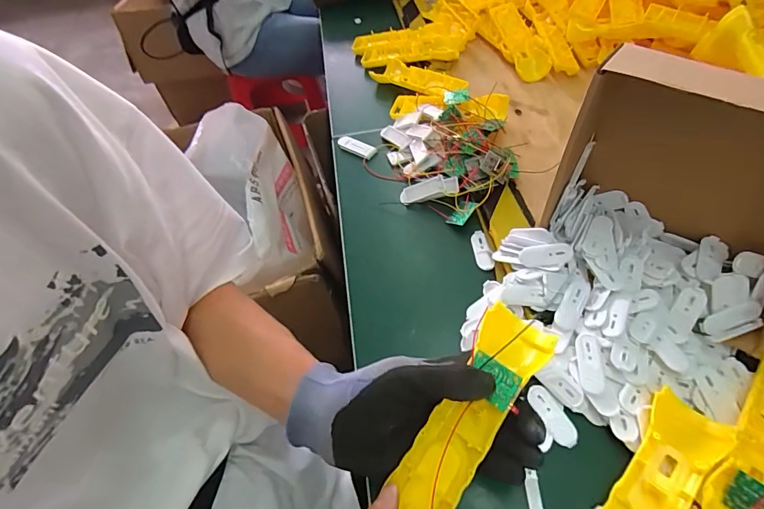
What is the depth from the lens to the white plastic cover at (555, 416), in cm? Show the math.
Opposite edges: (541, 385), (564, 447)
Physical size across the line of sight ≈ 5.4 cm
Apparent size = √((564 − 541)² + (447 − 385)²) = 66 px
Focal length ≈ 400 px
Distance from the camera = focal length × physical size / apparent size = 400 × 5.4 / 66 = 32.7 cm
